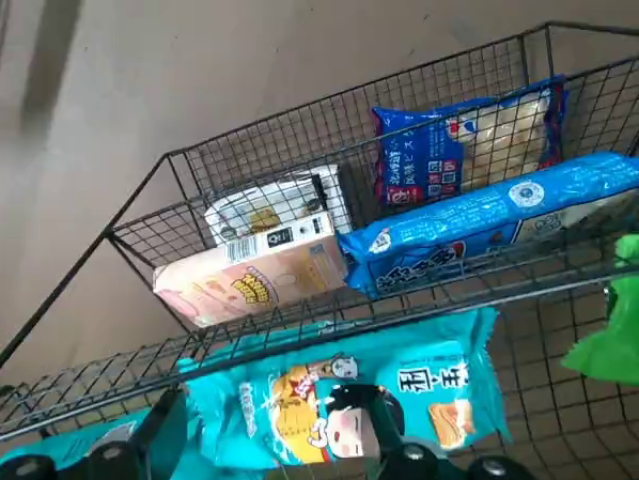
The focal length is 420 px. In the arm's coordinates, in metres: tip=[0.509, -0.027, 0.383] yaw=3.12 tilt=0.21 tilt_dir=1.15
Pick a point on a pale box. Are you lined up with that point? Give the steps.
Pale box: pixel (255, 273)
Going straight down, the gripper lands at: (275, 403)
Gap right in the picture ≈ -0.042 m
Gap up in the picture ≈ -0.013 m (as if seen from straight overhead; perspective puts the point's pixel above the landing spot)
Picture right, in the arm's axes = (cos(yaw), sin(yaw)) = (cos(3.12), sin(3.12)) = (-1.000, 0.022)
Picture up, in the arm's axes = (-sin(yaw), cos(yaw)) = (-0.022, -1.000)
Move = gap right × picture right + gap up × picture up = -0.042 × (-1.000, 0.022) + (-0.013) × (-0.022, -1.000) = (0.042, 0.012) m
New position = tip + move = (0.509, -0.027) + (0.042, 0.012) = (0.551, -0.015) m
Distance to move = √(0.042² + 0.012²) = 0.044 m
Lined up (within 0.02 m)? 0.044 ≥ 0.02, so no
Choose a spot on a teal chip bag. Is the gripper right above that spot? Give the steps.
Teal chip bag: pixel (329, 413)
Going straight down, the gripper lands at: (275, 403)
Gap right in the picture ≈ 0.020 m
Gap up in the picture ≈ -0.002 m
Picture right, in the arm's axes = (cos(yaw), sin(yaw)) = (cos(3.12), sin(3.12)) = (-1.000, 0.022)
Picture up, in the arm's axes = (-sin(yaw), cos(yaw)) = (-0.022, -1.000)
Move = gap right × picture right + gap up × picture up = 0.020 × (-1.000, 0.022) + (-0.002) × (-0.022, -1.000) = (-0.020, 0.002) m
New position = tip + move = (0.509, -0.027) + (-0.020, 0.002) = (0.489, -0.025) m
Distance to move = √((-0.020)² + 0.002²) = 0.02010 m
Lined up (within 0.02 m)? 0.02010 ≥ 0.02, so no
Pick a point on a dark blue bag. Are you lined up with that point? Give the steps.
Dark blue bag: pixel (425, 156)
Going straight down, the gripper lands at: (275, 403)
Gap right in the picture ≈ 0.114 m
Gap up in the picture ≈ 0.069 m
Picture right, in the arm's axes = (cos(yaw), sin(yaw)) = (cos(3.12), sin(3.12)) = (-1.000, 0.022)
Picture up, in the arm's axes = (-sin(yaw), cos(yaw)) = (-0.022, -1.000)
Move = gap right × picture right + gap up × picture up = 0.114 × (-1.000, 0.022) + 0.069 × (-0.022, -1.000) = (-0.116, -0.066) m
New position = tip + move = (0.509, -0.027) + (-0.116, -0.066) = (0.393, -0.093) m
Distance to move = √((-0.116)² + (-0.066)²) = 0.133 m
Lined up (within 0.02 m)? 0.133 ≥ 0.02, so no
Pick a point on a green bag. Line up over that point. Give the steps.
Green bag: pixel (612, 343)
Going straight down, the gripper lands at: (275, 403)
Gap right in the picture ≈ 0.116 m
Gap up in the picture ≈ 0.029 m
Picture right, in the arm's axes = (cos(yaw), sin(yaw)) = (cos(3.12), sin(3.12)) = (-1.000, 0.022)
Picture up, in the arm's axes = (-sin(yaw), cos(yaw)) = (-0.022, -1.000)
Move = gap right × picture right + gap up × picture up = 0.116 × (-1.000, 0.022) + 0.029 × (-0.022, -1.000) = (-0.117, -0.026) m
New position = tip + move = (0.509, -0.027) + (-0.117, -0.026) = (0.392, -0.053) m
Distance to move = √((-0.117)² + (-0.026)²) = 0.120 m
Lined up before moving (within 0.02 m)? 0.120 ≥ 0.02, so no
